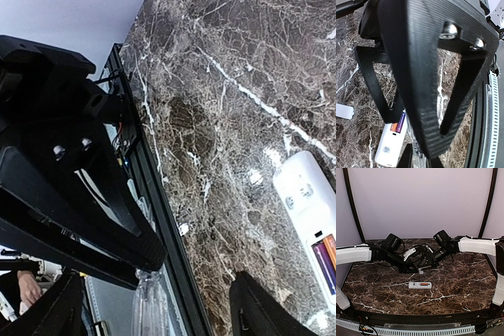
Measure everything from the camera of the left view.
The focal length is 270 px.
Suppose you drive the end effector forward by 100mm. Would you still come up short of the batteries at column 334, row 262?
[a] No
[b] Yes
[a] No
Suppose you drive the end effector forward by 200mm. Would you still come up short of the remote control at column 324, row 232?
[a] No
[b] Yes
[a] No
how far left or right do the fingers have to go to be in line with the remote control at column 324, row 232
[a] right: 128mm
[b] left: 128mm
[a] right: 128mm
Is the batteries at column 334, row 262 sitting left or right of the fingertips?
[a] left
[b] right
[b] right
